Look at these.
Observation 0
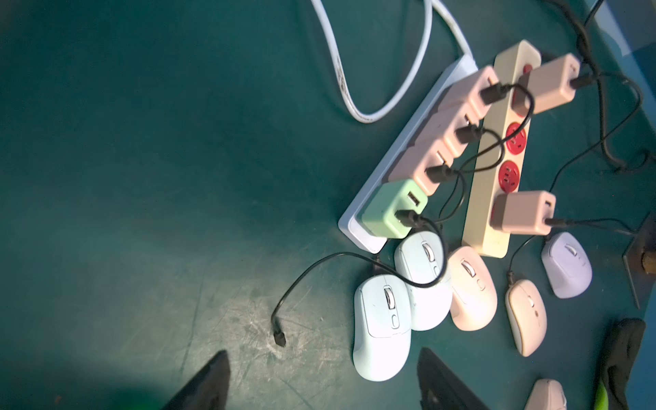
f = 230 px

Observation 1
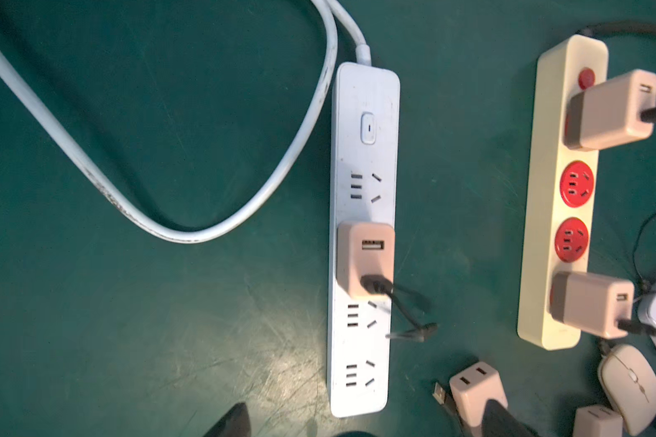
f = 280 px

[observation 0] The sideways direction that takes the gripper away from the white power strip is left.
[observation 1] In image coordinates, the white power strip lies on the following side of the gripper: right.
